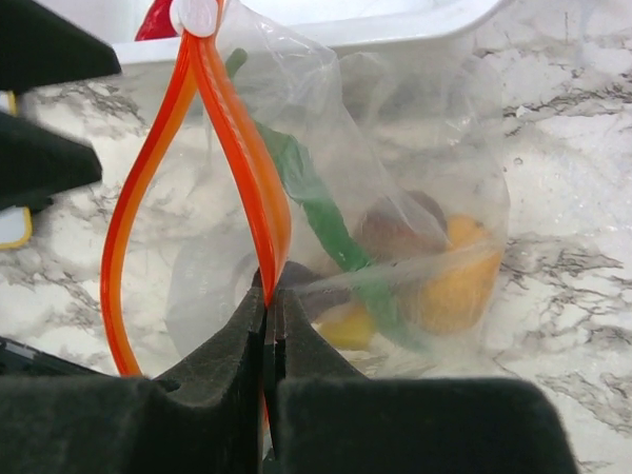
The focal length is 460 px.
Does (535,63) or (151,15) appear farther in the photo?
(151,15)

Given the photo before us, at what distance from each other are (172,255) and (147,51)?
0.740 feet

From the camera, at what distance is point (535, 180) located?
34.5 centimetres

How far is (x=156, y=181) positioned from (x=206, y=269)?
0.111 metres

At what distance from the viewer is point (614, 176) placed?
0.327 metres

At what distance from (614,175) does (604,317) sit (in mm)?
101

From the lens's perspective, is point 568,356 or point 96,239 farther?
point 96,239

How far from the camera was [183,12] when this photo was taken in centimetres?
15.5

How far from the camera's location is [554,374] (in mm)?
343

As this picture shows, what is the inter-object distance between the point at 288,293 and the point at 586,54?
315 mm

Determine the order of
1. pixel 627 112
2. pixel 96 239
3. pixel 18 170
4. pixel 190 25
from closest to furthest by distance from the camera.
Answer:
pixel 18 170 < pixel 190 25 < pixel 627 112 < pixel 96 239

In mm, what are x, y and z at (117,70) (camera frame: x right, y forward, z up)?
(-83, 186, 70)

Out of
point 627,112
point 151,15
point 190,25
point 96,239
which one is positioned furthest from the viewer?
point 96,239

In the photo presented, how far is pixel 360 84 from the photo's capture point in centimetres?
36.8

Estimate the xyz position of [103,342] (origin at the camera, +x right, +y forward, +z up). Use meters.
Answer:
(-0.238, 0.497, -0.119)

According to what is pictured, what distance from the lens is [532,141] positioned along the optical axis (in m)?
0.345

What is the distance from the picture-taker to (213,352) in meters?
0.090

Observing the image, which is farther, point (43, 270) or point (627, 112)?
point (43, 270)

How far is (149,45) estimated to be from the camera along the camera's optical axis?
0.289 meters

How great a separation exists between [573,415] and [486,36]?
29.0cm

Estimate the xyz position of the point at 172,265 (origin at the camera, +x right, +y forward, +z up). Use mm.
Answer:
(-148, 461, -30)

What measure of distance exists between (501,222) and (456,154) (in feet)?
0.207

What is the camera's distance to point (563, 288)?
0.340 meters
